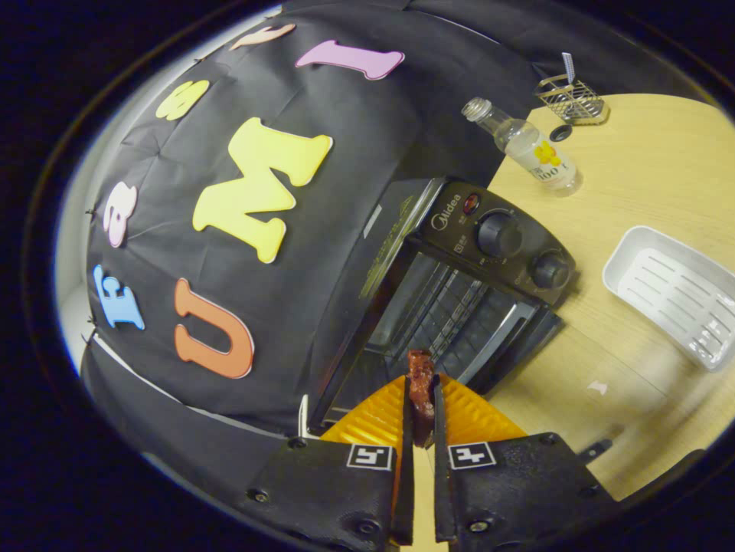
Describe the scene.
A gripper with orange fingers holds a small reddish-brown item in front of a black Midea toaster oven on a light wooden table. A clear bottle, a small wire basket and a pale slotted tray are also on the table. Behind them, colourful letters are fixed to a black cloth backdrop.
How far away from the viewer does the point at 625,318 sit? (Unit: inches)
5.2
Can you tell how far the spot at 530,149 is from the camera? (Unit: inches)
8.3
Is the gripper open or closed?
Closed on an object
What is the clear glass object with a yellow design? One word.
Bottle
